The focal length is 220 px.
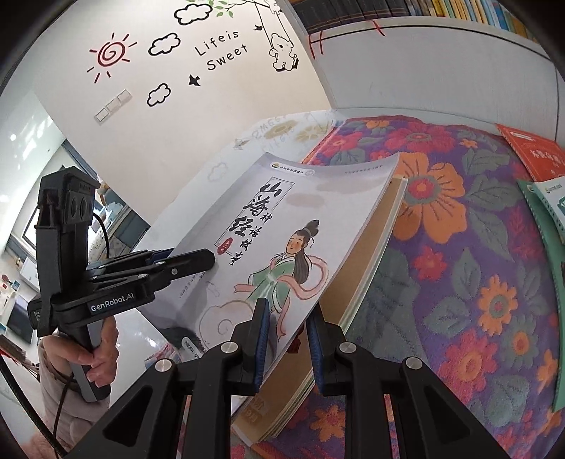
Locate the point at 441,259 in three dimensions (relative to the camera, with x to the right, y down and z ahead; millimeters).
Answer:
(119, 7, 134)

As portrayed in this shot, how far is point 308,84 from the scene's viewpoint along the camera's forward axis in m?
1.660

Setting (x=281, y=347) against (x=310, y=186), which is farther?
(x=310, y=186)

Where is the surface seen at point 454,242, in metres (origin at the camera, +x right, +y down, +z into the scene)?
(0.135, -0.007, 0.135)

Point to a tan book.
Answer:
(363,268)

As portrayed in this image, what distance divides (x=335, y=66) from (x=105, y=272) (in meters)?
0.495

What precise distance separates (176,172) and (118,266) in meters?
1.282

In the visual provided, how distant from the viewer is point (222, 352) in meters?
0.074

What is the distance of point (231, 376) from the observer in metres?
0.067

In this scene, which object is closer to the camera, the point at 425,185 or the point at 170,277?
the point at 170,277

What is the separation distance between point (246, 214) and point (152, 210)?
4.236ft

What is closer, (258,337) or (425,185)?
(258,337)

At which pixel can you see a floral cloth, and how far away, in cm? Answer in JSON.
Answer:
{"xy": [458, 248], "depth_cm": 13.1}

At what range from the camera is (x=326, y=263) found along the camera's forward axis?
0.421 ft

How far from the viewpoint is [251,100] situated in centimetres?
137.0

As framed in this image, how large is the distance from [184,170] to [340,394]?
1467 mm

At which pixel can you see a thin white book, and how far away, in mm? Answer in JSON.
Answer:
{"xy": [283, 219], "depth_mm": 174}

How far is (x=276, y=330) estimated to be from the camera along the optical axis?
0.116 metres

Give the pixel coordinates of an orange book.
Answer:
(529,152)

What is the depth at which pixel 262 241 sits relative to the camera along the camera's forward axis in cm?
17.2

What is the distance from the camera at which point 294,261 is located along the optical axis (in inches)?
5.64
